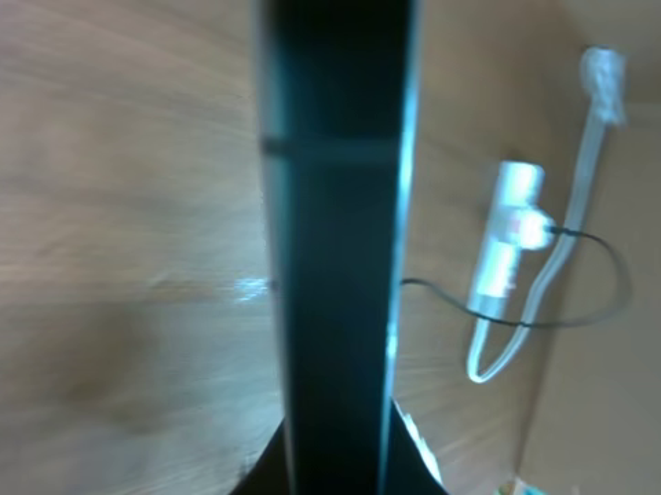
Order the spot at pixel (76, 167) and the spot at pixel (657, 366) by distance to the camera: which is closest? the spot at pixel (76, 167)
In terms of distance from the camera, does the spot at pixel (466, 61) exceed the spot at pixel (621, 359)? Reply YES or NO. NO
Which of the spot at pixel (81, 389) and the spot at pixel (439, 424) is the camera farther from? the spot at pixel (439, 424)
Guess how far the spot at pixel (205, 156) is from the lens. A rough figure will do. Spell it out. twenty-seven centimetres
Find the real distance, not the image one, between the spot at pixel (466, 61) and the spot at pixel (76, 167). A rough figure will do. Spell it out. thirty-six centimetres
